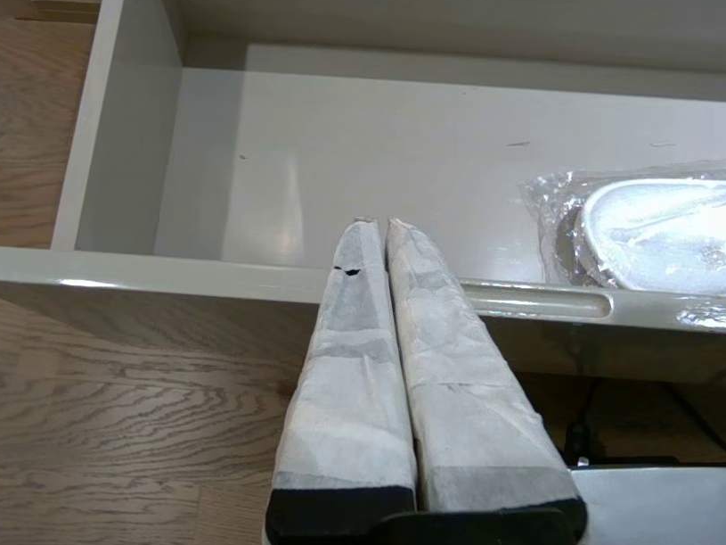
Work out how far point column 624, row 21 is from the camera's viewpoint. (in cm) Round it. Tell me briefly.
53 cm or so.
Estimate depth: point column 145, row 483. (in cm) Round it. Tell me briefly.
Close to 84 cm.
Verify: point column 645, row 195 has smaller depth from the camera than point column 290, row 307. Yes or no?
No
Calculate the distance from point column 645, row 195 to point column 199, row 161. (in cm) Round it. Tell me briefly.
About 41 cm apart.
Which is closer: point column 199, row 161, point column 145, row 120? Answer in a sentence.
It looks like point column 145, row 120 is nearer.
